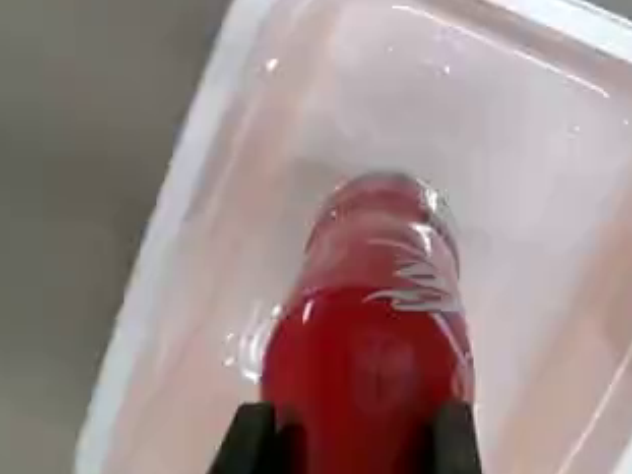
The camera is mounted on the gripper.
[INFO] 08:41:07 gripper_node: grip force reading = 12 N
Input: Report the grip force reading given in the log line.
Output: 12 N
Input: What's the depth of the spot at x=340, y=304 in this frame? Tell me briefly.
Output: I'd say 0.181 metres.
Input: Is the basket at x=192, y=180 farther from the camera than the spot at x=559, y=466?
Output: No
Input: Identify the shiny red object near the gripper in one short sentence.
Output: It looks like a red bottle.
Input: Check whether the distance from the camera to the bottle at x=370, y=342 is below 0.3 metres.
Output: Yes
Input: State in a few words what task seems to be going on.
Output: Moving a bottle into or out of a bin
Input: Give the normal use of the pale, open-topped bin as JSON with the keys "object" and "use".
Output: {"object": "bin", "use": "holding or storing items"}
